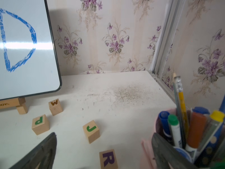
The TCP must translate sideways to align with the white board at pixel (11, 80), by 26.4 cm to the left.
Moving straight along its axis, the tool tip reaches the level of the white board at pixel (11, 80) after 18.0 cm.
